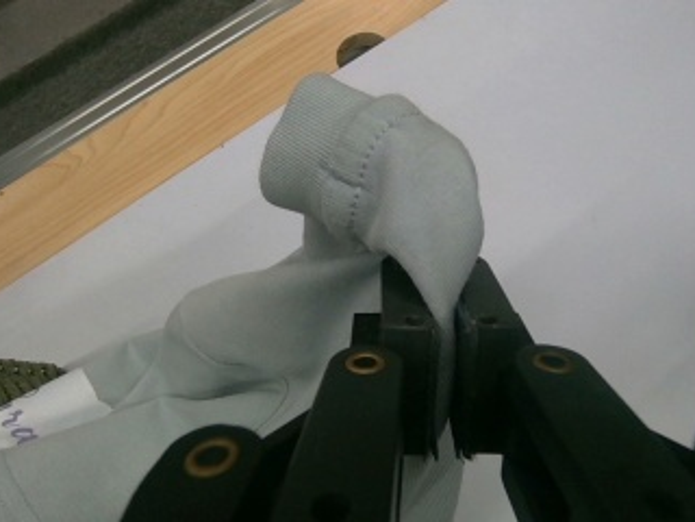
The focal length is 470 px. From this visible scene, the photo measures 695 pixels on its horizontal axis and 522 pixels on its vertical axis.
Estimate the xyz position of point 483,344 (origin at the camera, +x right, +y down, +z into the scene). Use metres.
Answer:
(0.023, 0.014, 0.079)

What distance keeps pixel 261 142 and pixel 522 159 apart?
0.657 feet

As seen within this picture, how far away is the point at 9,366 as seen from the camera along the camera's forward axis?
0.298 metres

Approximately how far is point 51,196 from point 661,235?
47.8 cm

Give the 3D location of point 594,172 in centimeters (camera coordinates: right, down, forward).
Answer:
(18.1, -6.5, 33.4)

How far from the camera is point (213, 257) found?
0.353 metres

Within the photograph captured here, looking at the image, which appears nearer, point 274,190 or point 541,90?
point 274,190

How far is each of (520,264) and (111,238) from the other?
0.302 m

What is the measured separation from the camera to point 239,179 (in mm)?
368

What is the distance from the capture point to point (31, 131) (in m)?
1.196

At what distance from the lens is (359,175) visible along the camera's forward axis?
3.88 inches

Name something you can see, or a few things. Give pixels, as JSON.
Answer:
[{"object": "sweatshirt", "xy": [248, 327]}]

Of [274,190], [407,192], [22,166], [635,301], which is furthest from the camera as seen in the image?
[22,166]

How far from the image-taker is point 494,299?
8.8cm

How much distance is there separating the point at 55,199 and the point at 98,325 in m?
0.131

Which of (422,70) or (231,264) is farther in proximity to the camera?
(422,70)

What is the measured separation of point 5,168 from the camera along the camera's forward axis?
117.3 centimetres

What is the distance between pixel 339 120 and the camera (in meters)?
0.102
